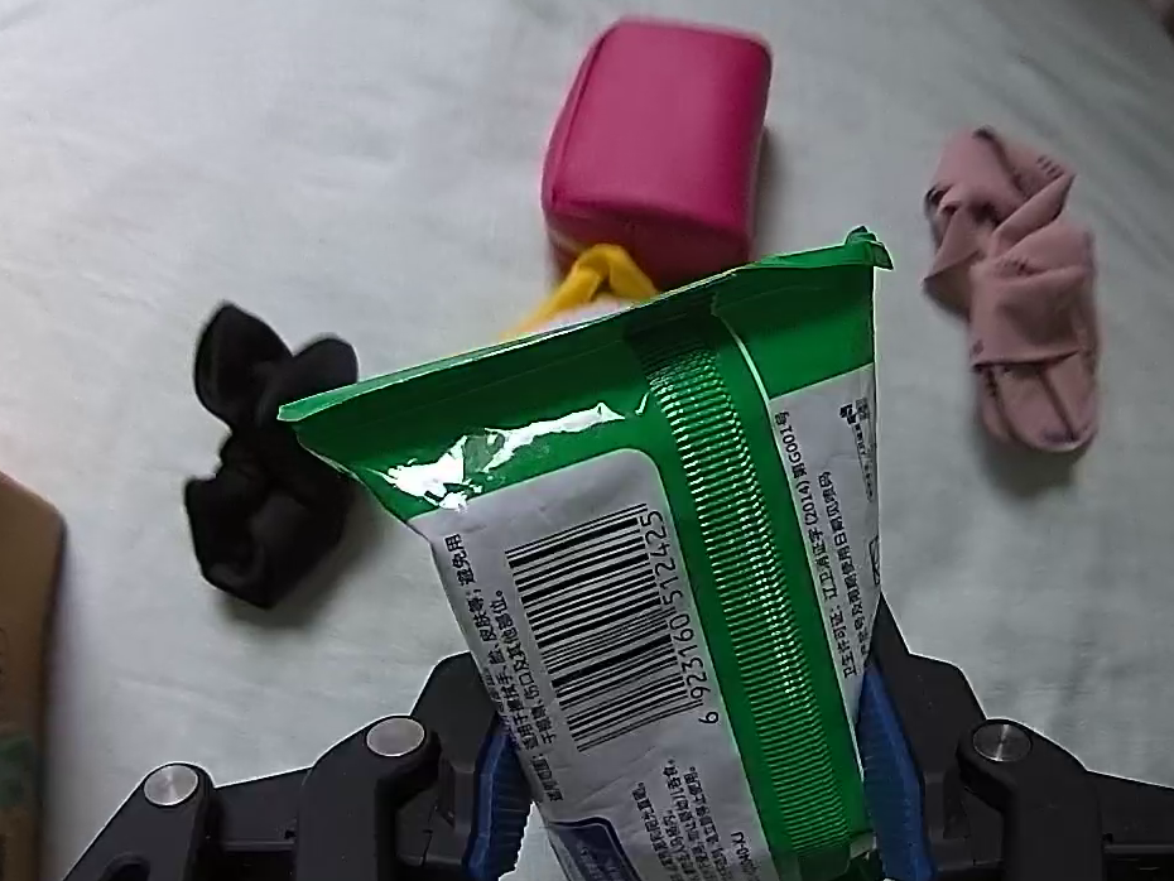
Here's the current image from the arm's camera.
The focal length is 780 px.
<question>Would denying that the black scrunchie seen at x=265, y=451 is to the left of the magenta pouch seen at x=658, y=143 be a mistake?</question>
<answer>yes</answer>
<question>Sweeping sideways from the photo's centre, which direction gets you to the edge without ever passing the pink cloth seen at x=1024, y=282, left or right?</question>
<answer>left</answer>
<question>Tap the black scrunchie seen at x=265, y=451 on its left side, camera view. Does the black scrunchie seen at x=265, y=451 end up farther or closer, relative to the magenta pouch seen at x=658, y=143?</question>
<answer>closer</answer>
